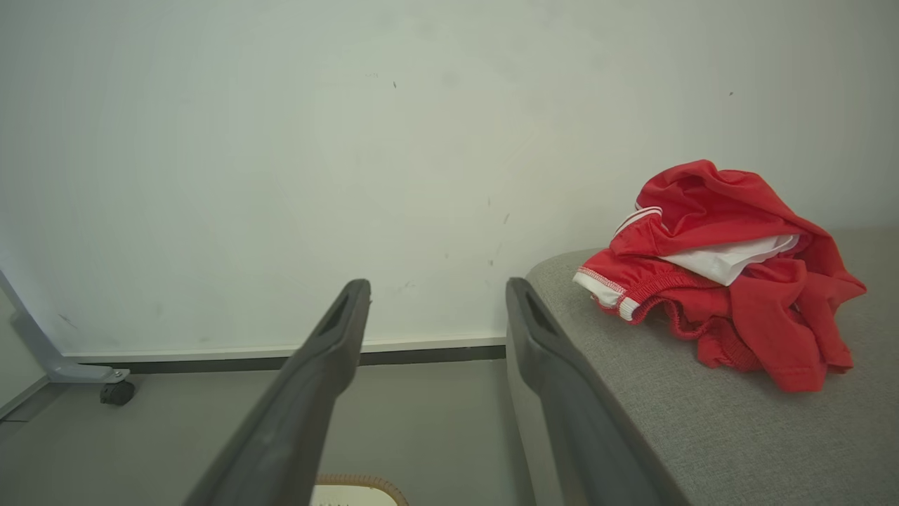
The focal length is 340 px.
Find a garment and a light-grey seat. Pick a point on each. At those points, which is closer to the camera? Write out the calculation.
Garment: at (716, 255), depth ~ 27.9 cm
Light-grey seat: at (756, 445), depth ~ 22.5 cm
Compare the depths: 22.5 < 27.9
Closer to the camera: light-grey seat
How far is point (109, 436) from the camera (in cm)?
67.3
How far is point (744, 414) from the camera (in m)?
0.244
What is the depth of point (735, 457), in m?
0.224
